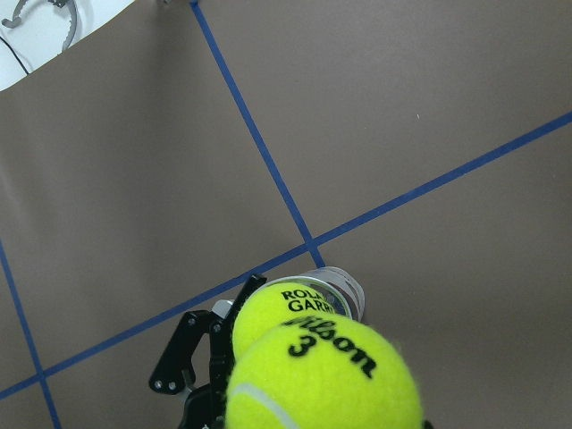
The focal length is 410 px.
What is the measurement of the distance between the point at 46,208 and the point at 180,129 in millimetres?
226

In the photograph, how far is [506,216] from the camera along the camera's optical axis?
17.07 inches

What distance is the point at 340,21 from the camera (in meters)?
0.493

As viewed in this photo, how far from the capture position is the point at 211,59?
0.529 m

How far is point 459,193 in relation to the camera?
44.6 cm

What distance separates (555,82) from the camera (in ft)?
1.419

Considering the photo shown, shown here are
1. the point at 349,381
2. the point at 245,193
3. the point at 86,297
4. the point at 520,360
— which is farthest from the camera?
the point at 86,297

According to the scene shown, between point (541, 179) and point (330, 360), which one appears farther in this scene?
point (541, 179)

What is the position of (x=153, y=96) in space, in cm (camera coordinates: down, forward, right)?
(-15.3, 54.4, -17.5)

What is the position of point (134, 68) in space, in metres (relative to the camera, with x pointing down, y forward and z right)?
(-0.195, 0.554, -0.204)

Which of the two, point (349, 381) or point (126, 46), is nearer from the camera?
point (349, 381)

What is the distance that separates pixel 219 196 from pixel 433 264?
0.859 ft

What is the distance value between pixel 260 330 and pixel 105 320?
0.384 m

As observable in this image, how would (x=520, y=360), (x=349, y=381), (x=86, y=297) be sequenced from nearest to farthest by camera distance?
1. (x=349, y=381)
2. (x=520, y=360)
3. (x=86, y=297)

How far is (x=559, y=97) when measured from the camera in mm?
431

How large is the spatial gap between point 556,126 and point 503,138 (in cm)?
5.2

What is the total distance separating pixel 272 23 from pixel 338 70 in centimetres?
10.6

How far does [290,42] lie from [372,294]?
31.7 centimetres

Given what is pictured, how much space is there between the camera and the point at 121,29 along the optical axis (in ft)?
1.849

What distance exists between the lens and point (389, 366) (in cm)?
13.6

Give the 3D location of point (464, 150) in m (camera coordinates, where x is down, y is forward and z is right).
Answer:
(-0.068, 0.449, 0.194)

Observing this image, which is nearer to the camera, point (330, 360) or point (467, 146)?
point (330, 360)

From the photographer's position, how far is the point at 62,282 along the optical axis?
1.820 ft
